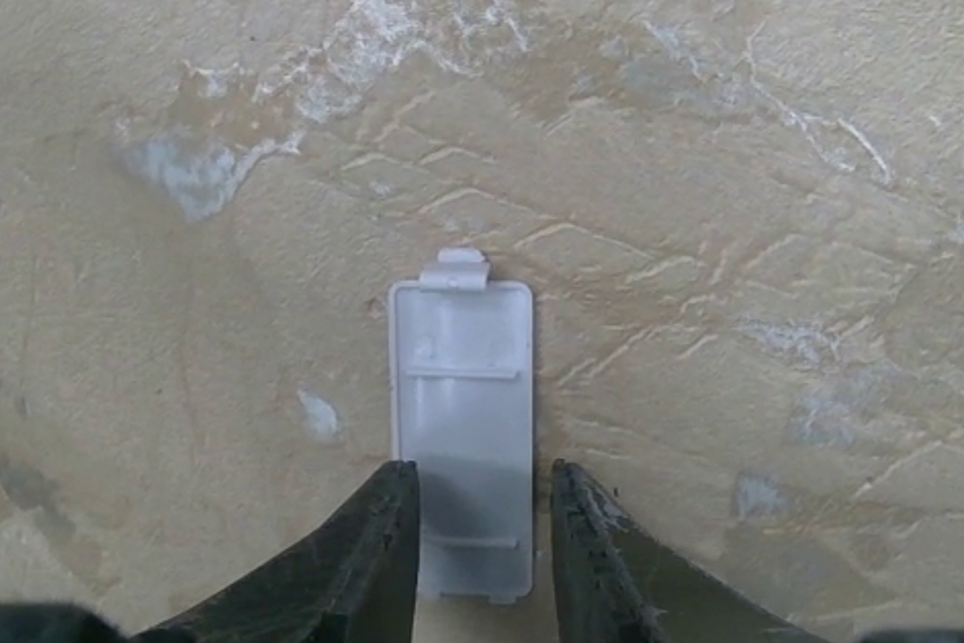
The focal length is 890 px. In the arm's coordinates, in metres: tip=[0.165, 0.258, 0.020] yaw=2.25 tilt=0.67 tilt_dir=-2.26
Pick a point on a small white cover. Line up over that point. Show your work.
Small white cover: pixel (457, 316)
Where the gripper would land: (488, 479)
Error right in the image: about -0.005 m
Error up in the image: about 0.029 m
Image right, in the arm's axes = (cos(yaw), sin(yaw)) = (cos(2.25), sin(2.25)) = (-0.628, 0.778)
Image up, in the arm's axes = (-sin(yaw), cos(yaw)) = (-0.778, -0.628)
Move = error right * image right + error up * image up = -0.005 * (-0.628, 0.778) + 0.029 * (-0.778, -0.628) = (-0.019, -0.022) m
New position = tip + move = (0.165, 0.258) + (-0.019, -0.022) = (0.146, 0.236) m
Distance to move = sqrt((-0.019)^2 + (-0.022)^2) = 0.029 m
Lined up already (within 0.02 m)? 0.029 >= 0.02, so no
